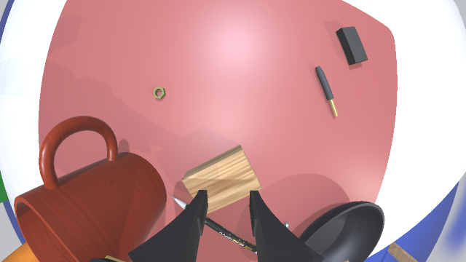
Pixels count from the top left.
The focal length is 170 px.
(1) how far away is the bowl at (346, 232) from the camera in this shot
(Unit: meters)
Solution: 0.163 meters
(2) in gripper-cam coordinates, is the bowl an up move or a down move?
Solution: Down
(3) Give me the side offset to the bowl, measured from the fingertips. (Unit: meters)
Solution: 0.147 meters right
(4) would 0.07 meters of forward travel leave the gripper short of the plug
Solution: Nope
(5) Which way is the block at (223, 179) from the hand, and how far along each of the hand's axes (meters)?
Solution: 0.005 meters left, 0.004 meters up and 0.019 meters forward
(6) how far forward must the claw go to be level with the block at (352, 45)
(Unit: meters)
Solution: 0.052 meters
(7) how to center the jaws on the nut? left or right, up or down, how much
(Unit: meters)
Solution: 0.065 meters left and 0.069 meters up
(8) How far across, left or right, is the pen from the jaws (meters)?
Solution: 0.007 meters left
